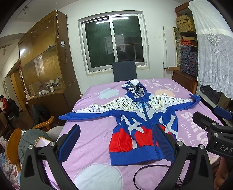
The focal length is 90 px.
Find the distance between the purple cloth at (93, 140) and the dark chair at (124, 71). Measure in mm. approx 1300 mm
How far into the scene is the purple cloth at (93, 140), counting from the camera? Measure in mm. It's 329 mm away.
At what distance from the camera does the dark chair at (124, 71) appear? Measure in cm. I'd say 144.0 cm.
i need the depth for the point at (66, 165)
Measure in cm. I'd estimate 21.7 cm.
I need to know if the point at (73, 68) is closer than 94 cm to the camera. no
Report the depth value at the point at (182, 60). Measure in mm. It's 1189 mm away.
